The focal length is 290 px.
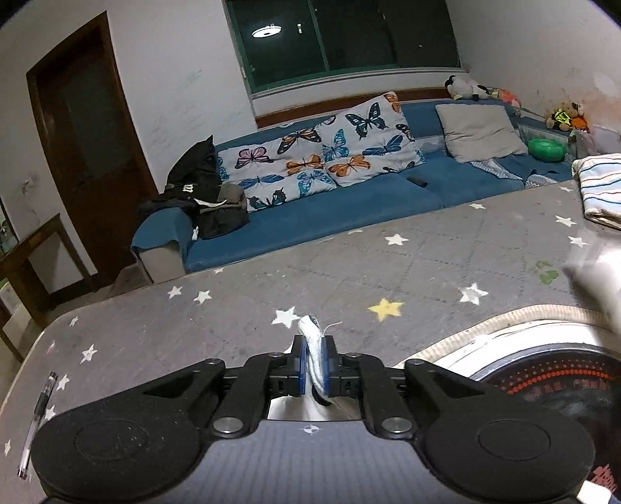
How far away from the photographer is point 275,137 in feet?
5.048

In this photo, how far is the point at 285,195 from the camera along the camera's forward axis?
1.442 metres

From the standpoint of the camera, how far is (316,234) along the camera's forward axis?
1.125 m

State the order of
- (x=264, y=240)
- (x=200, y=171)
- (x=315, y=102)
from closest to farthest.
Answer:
(x=264, y=240), (x=200, y=171), (x=315, y=102)

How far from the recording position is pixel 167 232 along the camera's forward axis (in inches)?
42.51

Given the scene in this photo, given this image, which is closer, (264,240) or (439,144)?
(264,240)

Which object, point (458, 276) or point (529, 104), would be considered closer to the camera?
point (458, 276)

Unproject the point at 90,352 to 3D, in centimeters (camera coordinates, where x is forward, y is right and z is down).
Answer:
(26.2, -26.8, 9.8)

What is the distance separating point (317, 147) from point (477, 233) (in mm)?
1423

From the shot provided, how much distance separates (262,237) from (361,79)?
177.7 centimetres

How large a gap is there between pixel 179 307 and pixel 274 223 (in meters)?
0.995

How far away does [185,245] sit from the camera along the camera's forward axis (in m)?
1.152

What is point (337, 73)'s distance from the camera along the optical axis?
82.51 inches

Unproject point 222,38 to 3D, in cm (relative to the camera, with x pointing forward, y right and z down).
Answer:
(130.4, -56.6, -144.4)

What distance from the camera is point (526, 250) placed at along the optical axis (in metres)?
0.240

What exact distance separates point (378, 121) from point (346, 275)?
156.0 cm

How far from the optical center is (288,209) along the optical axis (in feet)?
4.474

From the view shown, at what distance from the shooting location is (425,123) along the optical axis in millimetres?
1611

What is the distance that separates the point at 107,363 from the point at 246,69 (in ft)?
8.294

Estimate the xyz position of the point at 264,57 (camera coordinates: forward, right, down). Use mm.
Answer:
(1936, -411, -1806)

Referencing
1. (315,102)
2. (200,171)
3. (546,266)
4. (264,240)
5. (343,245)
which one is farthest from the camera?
(315,102)

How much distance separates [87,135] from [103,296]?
1.277m

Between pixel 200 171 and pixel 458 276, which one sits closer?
pixel 458 276
